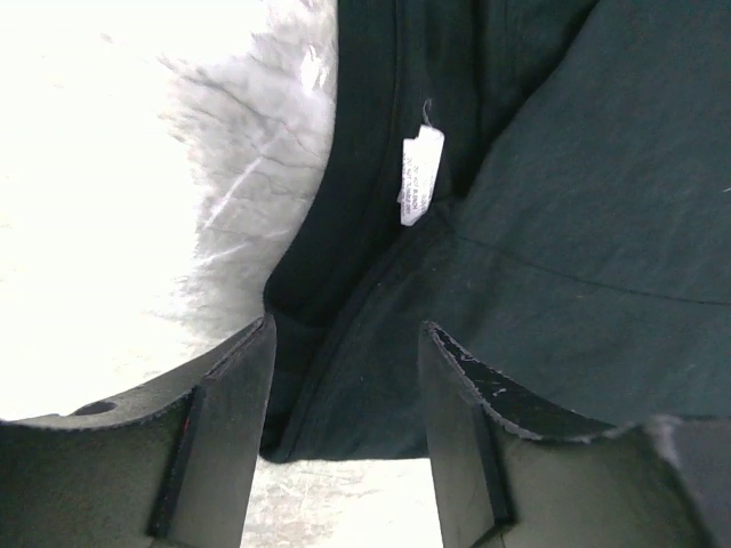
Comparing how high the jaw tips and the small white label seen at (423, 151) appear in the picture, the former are lower.
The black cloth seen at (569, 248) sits 9.7 cm from the gripper's fingertips.
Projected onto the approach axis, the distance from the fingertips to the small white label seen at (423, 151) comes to 4.2 cm.
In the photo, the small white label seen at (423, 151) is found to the right of the gripper.
